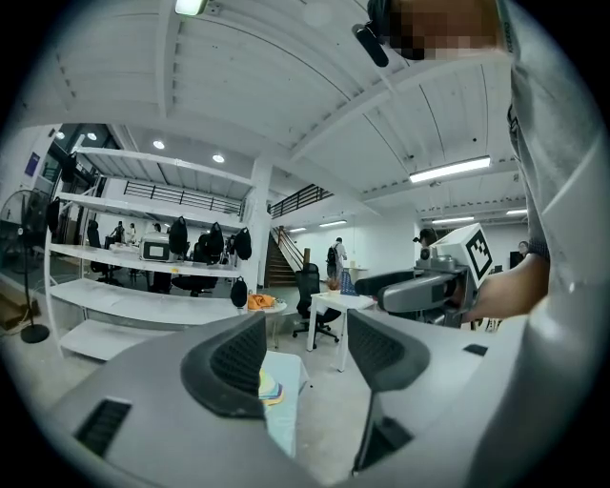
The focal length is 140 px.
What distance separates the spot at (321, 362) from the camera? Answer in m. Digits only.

1.37

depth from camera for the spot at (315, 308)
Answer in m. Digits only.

1.62

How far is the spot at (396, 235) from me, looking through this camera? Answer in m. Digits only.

3.60

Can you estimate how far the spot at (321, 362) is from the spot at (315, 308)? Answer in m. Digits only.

0.66

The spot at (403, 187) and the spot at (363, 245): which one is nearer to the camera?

spot at (403, 187)

